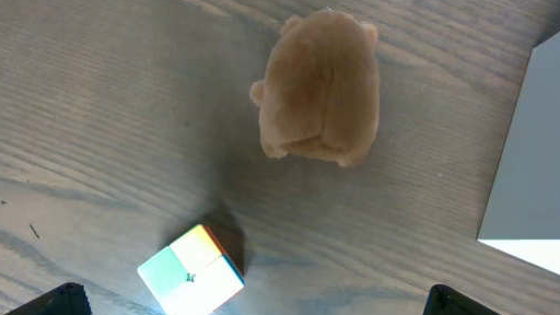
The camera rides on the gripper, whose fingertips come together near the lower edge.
Left or right: which way must the jaws travel to line up with the small multicoloured cube?
Left.

Left or right: which way must the jaws travel to line up with the plush?
Right.

what's the forward distance to the plush from the fingertips along the approach axis
[cm] Roughly is fine.
15 cm.

How deep is the small multicoloured cube relative to the fingertips, in the gripper's pointing direction? [cm] Roughly is fine.
10 cm.

